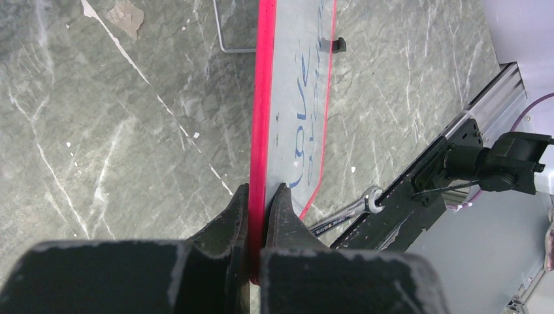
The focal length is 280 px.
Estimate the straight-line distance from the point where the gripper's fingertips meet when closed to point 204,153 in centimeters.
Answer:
21.0

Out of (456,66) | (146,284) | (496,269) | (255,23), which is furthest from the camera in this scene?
(496,269)

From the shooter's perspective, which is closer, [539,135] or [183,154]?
[183,154]

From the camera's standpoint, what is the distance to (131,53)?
0.979 ft

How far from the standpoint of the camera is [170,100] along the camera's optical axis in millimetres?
319

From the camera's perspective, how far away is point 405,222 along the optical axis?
0.498m

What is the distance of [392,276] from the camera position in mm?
33

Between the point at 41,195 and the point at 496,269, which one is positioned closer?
the point at 41,195

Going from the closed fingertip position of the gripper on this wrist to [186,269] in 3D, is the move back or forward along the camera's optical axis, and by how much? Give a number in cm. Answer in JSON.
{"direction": "back", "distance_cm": 11.3}

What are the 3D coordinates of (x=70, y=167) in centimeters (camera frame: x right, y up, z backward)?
(-21.0, -0.9, -28.5)

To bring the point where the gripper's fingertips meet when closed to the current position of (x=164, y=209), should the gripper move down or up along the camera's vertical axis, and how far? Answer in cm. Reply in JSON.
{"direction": "down", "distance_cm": 4.1}

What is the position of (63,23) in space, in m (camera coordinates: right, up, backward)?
(-0.207, 0.132, -0.271)

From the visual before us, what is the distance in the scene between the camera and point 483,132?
579mm

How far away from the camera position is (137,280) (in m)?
0.033

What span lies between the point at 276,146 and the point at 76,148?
0.262 m

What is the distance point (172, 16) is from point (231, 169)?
0.188m

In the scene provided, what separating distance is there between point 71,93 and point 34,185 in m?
0.097

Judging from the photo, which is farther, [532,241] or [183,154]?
[532,241]

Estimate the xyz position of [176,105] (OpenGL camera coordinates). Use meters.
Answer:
(-0.115, 0.061, -0.322)

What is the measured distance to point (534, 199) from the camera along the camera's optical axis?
2.285ft

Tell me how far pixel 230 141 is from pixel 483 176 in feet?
1.315

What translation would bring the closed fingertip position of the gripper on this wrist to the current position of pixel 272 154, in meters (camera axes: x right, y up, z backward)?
(0.005, 0.019, 0.032)

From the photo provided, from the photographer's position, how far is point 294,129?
0.518 feet

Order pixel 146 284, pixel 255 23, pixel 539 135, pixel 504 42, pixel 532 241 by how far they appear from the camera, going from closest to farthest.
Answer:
pixel 146 284 < pixel 255 23 < pixel 539 135 < pixel 504 42 < pixel 532 241

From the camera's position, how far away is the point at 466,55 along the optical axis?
537mm

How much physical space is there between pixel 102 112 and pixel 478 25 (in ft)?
2.180

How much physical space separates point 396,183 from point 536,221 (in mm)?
521
